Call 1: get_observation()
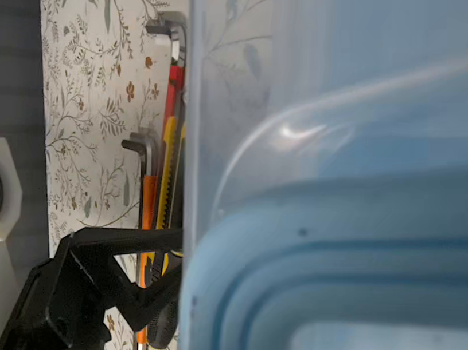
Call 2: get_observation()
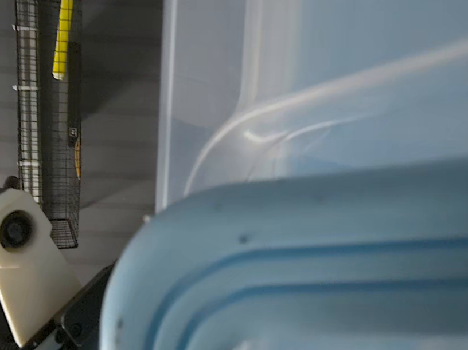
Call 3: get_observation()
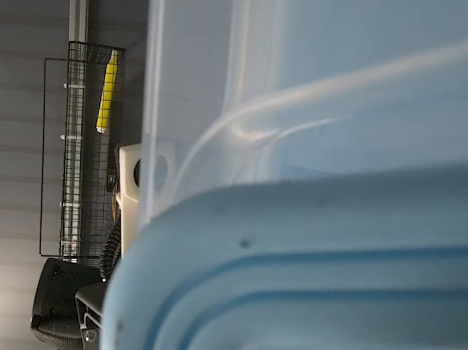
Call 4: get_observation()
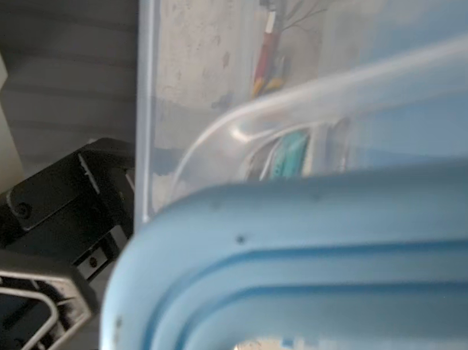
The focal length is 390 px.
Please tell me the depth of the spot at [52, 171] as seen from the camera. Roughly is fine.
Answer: 18 cm
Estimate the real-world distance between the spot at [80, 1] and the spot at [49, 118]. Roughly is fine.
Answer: 19 cm
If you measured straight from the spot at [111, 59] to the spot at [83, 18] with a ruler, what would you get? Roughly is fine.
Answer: 8 cm
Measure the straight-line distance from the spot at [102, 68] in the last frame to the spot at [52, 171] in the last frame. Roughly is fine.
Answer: 54 cm
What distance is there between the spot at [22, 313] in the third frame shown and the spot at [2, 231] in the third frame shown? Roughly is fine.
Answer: 17 cm
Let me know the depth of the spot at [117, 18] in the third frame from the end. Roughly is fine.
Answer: 67 cm
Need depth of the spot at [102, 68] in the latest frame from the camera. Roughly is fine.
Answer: 67 cm
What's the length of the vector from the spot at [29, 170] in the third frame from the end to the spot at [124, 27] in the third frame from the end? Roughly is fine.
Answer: 29 cm
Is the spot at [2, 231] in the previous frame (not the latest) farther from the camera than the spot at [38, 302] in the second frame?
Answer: Yes
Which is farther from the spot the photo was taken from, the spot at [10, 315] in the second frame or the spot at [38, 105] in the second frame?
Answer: The spot at [38, 105] in the second frame
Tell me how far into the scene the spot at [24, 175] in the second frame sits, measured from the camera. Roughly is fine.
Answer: 64 cm
